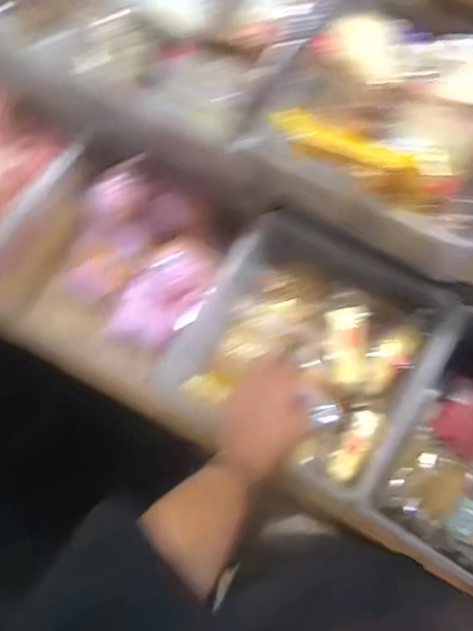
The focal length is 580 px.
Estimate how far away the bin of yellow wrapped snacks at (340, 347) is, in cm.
78.5
